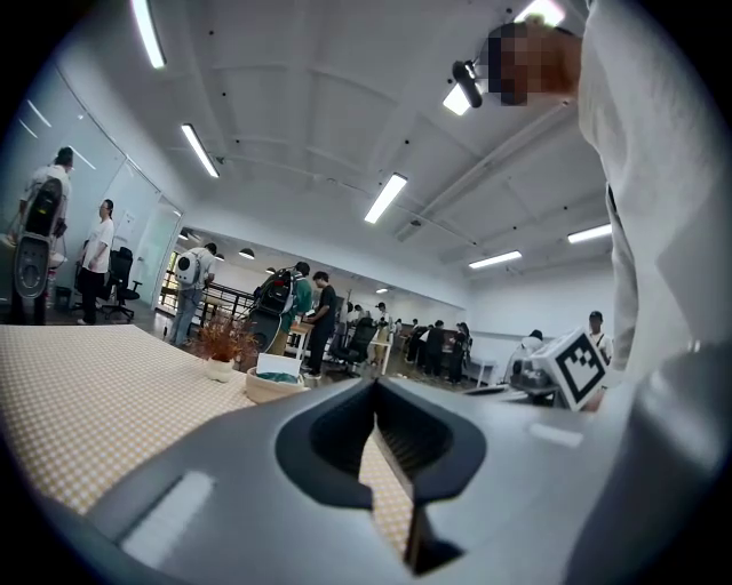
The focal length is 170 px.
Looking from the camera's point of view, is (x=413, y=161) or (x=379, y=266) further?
(x=379, y=266)

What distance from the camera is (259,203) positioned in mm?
3307

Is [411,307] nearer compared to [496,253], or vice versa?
[496,253]

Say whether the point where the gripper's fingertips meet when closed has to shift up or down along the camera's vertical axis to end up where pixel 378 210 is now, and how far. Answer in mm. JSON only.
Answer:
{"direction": "up", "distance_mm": 1372}

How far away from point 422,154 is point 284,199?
122.63 inches

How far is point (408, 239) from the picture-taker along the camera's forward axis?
4.51 metres

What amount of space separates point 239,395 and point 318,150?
349.8cm

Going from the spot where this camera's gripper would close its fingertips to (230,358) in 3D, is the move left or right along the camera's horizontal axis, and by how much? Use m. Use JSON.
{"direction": "left", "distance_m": 0.526}

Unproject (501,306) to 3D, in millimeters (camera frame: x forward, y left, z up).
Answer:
(4200, -3715, -399)

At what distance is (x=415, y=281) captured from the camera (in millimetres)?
4553

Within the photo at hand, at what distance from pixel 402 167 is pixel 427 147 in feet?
1.84

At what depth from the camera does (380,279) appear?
420.2cm

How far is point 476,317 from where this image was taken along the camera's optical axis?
4856mm

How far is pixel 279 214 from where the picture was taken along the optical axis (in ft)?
11.39

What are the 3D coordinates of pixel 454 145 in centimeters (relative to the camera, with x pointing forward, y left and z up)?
(187.6, -120.5, 211.3)

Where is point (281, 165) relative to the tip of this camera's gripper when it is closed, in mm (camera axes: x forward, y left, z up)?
(1945, 1321, 1958)

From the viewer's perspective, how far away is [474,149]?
1.77 m

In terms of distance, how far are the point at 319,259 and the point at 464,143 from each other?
11.163 ft

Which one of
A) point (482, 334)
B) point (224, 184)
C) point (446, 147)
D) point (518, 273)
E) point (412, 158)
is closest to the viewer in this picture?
point (446, 147)

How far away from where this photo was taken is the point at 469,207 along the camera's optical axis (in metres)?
2.85

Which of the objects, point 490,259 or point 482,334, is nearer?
point 490,259

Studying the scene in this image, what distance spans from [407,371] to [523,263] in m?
4.24

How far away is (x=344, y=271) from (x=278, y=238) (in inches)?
66.11

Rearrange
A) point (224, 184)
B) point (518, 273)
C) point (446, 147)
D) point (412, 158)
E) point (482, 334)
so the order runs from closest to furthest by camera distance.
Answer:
point (446, 147) → point (412, 158) → point (224, 184) → point (518, 273) → point (482, 334)

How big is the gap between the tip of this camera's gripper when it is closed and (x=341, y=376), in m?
3.17

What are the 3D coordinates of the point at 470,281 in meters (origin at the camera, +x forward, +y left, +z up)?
(5.306, -3.359, 0.374)

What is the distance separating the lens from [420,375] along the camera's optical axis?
13.598 ft
